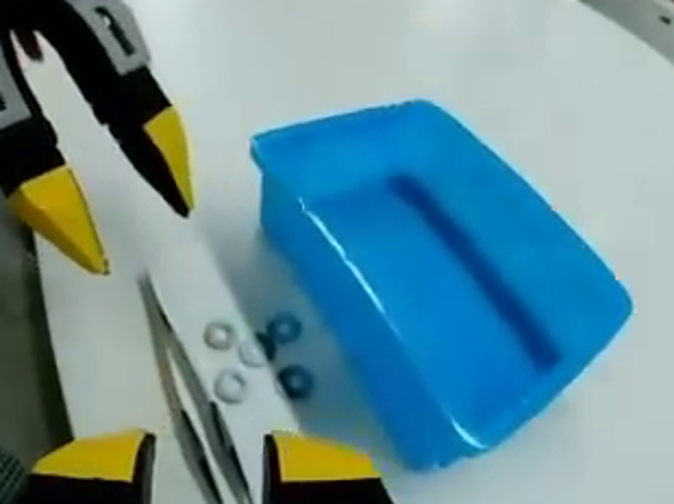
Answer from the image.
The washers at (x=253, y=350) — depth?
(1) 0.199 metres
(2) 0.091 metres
1
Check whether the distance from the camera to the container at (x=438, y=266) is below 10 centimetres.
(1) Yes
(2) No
2
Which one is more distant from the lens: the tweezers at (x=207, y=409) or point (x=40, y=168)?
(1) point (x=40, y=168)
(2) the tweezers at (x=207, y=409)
2
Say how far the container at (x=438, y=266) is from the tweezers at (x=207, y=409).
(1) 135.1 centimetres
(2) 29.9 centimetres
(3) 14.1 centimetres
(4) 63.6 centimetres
3
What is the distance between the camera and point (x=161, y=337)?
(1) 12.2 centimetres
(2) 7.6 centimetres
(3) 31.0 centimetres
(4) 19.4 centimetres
4
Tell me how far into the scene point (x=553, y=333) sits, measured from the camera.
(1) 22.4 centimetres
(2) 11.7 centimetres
1
